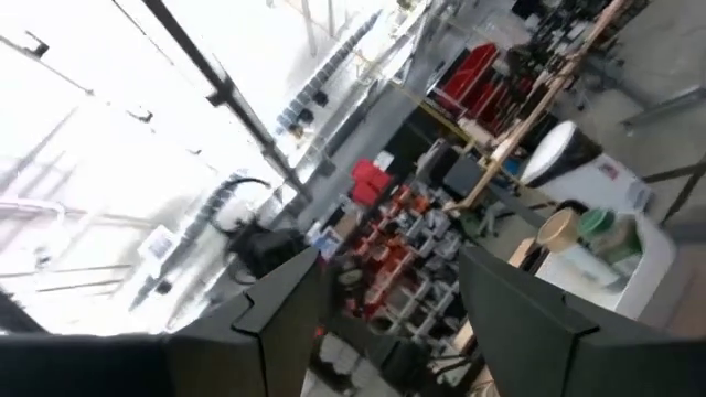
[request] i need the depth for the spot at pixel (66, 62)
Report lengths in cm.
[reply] ~213 centimeters
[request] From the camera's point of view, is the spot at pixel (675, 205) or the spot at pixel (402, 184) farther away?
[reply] The spot at pixel (402, 184)
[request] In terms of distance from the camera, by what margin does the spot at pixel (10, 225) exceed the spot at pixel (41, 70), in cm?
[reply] ~46 centimeters
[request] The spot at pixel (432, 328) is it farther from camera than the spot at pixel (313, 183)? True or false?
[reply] False
